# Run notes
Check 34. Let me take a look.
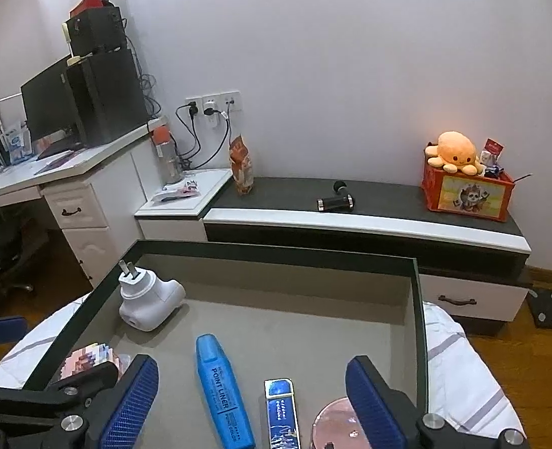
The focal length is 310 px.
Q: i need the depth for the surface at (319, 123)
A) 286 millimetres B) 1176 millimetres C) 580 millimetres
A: B)
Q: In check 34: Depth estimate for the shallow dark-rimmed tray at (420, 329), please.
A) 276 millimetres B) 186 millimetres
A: B)
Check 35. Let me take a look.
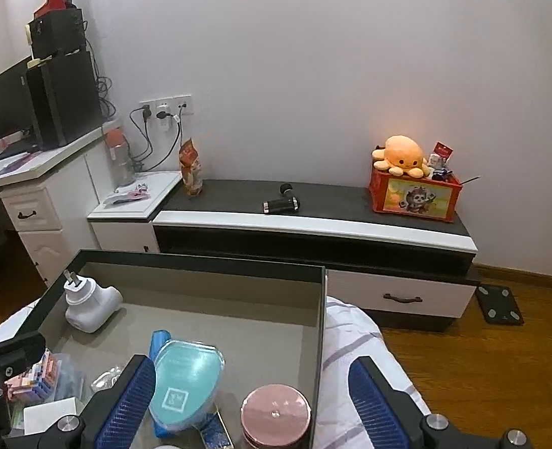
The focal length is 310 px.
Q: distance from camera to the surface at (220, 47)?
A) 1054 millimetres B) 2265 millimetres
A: A)
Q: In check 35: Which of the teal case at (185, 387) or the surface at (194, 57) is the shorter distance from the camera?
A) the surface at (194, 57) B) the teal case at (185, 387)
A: B)
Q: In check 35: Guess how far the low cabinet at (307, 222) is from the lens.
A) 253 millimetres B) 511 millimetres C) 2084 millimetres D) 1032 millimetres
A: D)
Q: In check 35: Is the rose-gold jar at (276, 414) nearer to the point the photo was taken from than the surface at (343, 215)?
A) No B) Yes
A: B)
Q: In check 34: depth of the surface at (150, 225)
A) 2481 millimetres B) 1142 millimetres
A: B)
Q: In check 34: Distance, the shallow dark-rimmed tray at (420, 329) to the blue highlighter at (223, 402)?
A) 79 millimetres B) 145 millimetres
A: B)
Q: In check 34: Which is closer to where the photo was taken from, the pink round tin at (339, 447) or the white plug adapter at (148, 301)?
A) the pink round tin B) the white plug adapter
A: A)
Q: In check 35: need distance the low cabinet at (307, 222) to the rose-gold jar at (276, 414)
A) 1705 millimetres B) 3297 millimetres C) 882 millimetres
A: C)
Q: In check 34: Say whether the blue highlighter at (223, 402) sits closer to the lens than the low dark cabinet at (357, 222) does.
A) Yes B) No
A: A)
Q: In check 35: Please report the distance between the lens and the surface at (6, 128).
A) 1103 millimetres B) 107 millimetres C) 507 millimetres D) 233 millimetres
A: A)
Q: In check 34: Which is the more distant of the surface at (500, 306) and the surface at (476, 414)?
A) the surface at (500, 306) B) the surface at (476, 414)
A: A)
